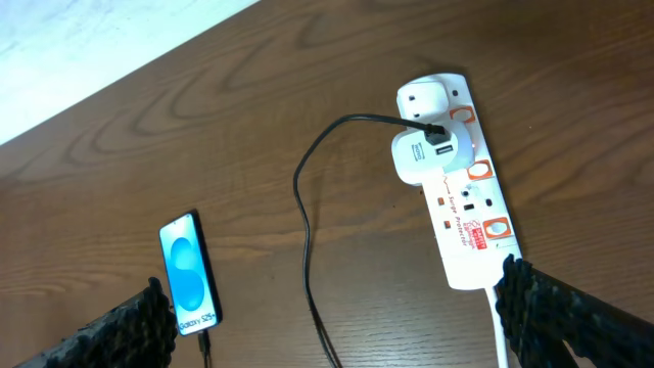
**Question:** How much more forward travel do the fingers need to be level with the phone near 194,292?
A: 27.3 centimeters
B: 54.2 centimeters
C: 107.3 centimeters
D: 212.5 centimeters
**Answer:** A: 27.3 centimeters

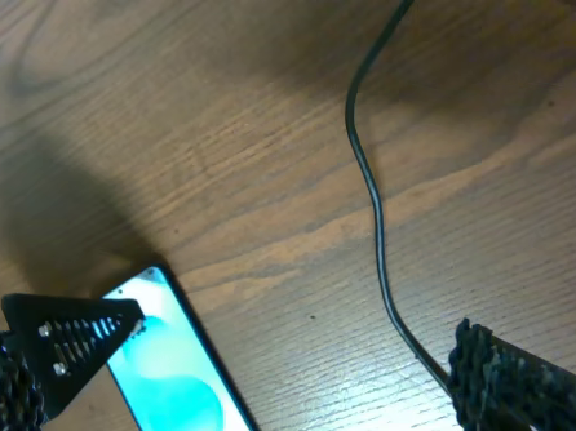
**Question:** How much more forward travel do the fingers need to be level with the phone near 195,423?
A: 8.7 centimeters
B: 13.7 centimeters
C: 21.5 centimeters
**Answer:** B: 13.7 centimeters

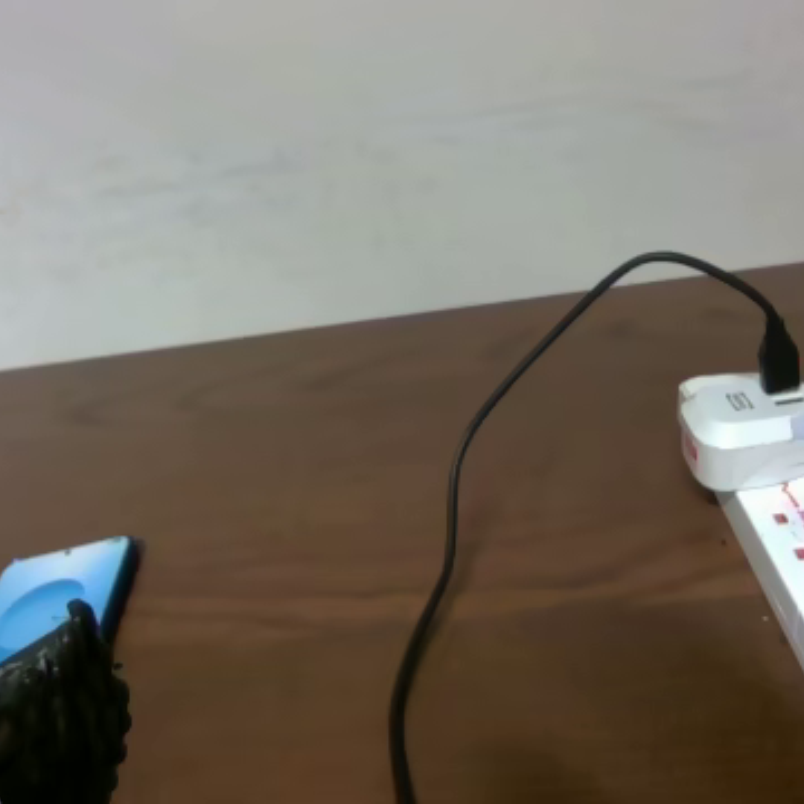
**Question:** How much more forward travel do the fingers need to be level with the phone?
A: 15.1 centimeters
B: 23.4 centimeters
**Answer:** B: 23.4 centimeters

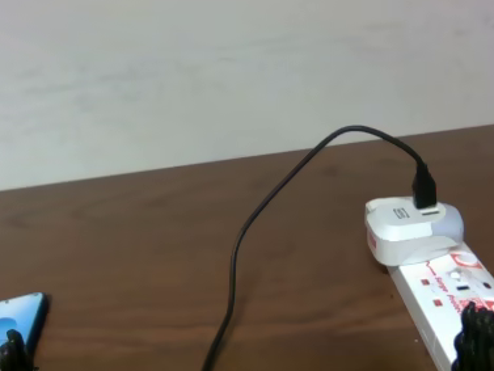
**Question:** How much more forward travel do the fingers need to be level with the phone?
A: 44.1 centimeters
B: 82.3 centimeters
C: 23.6 centimeters
**Answer:** C: 23.6 centimeters

